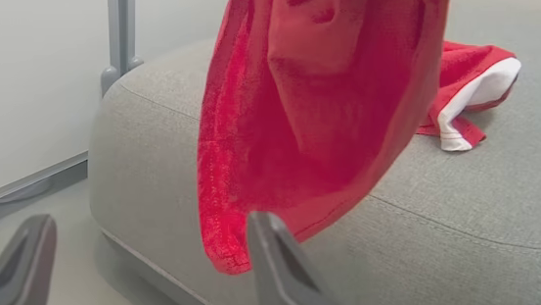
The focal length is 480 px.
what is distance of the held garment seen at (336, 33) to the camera Depth: 0.202 metres.
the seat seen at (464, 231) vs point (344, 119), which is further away The seat seen at (464, 231), I'd say.
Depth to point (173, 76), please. It's about 0.568 metres away.
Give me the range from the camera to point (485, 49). 0.478 metres, roughly.
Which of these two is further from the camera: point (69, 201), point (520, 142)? The more distant is point (69, 201).
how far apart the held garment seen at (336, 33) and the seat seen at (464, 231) roughly 0.258 metres
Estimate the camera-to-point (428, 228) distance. It's 0.408 metres away.
